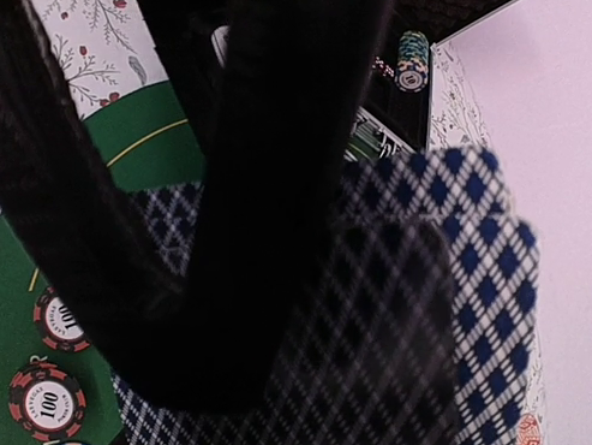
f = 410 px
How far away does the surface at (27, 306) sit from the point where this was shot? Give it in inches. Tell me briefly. Roughly 7.7 inches from the viewpoint.
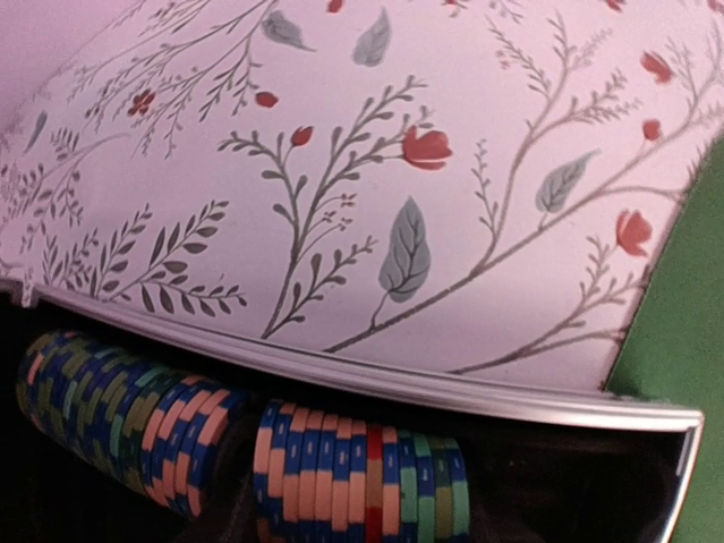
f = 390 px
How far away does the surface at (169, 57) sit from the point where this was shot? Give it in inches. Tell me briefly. Roughly 5.7 inches from the viewpoint.
